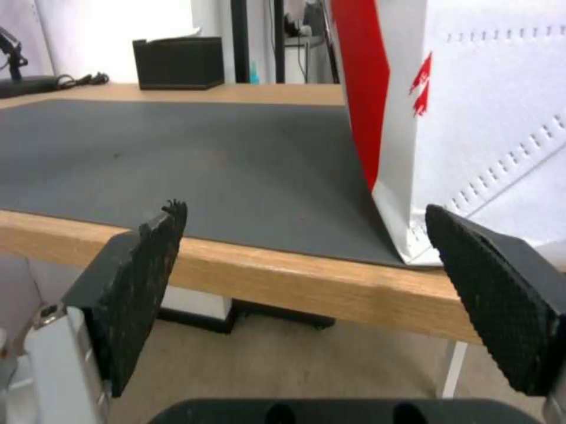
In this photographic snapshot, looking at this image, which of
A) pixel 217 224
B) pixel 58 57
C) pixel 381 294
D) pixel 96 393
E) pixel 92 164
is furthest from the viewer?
pixel 58 57

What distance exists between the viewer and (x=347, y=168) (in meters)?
0.331

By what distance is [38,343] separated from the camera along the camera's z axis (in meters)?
0.065

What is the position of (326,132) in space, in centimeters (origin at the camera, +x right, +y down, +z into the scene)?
(6.8, -9.0, 44.2)

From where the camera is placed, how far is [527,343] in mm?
75

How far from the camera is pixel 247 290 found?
218 millimetres

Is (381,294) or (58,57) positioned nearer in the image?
(381,294)

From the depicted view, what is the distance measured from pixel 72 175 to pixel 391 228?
14.12 inches

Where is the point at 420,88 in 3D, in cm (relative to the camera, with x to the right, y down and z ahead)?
(7.7, -5.1, 15.9)

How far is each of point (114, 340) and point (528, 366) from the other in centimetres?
11.0

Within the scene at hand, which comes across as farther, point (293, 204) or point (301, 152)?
point (301, 152)

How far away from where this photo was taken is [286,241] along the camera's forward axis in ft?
0.744

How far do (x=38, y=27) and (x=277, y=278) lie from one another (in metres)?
1.202

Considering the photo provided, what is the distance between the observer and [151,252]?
98mm

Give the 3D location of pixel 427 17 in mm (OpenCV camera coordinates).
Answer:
(75, -75, 147)

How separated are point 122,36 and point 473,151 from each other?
1018 millimetres

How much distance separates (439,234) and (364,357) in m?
1.082

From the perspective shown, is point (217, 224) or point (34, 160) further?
point (34, 160)

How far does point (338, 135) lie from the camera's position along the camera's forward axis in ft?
1.411

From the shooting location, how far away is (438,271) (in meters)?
0.189

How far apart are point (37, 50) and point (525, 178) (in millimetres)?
1317

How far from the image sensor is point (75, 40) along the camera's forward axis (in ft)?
3.074

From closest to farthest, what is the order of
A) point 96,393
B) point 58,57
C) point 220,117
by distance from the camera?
1. point 96,393
2. point 220,117
3. point 58,57
